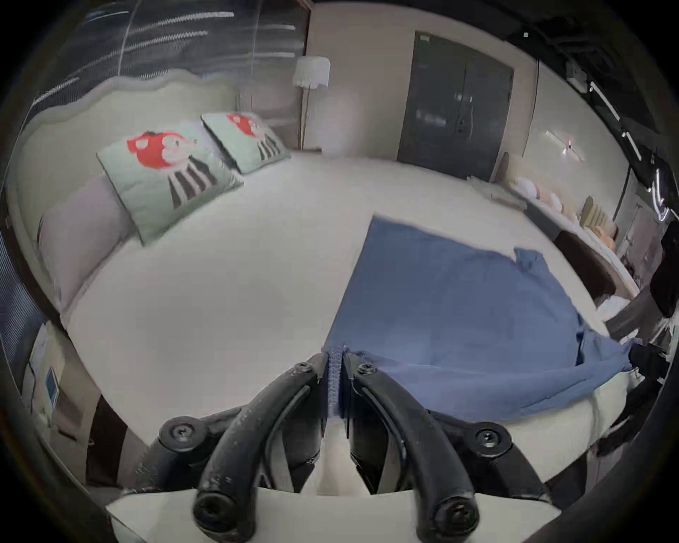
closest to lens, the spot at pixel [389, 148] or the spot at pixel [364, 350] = spot at pixel [364, 350]
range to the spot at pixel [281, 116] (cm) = 172.1
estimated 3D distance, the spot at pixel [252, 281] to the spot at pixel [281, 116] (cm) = 227.0
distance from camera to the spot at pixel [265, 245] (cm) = 38.2
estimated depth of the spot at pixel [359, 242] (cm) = 41.2
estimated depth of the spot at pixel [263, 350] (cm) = 22.7
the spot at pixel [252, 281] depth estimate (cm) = 31.0
